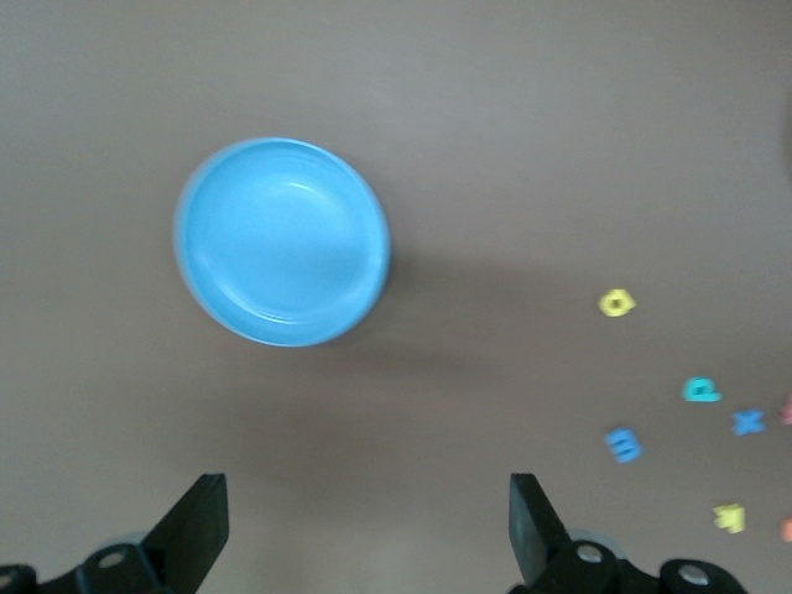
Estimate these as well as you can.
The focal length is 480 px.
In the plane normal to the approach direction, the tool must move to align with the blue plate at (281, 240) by 0.106 m to the left and 0.095 m up.
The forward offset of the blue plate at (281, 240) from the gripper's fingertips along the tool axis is 0.313 m.
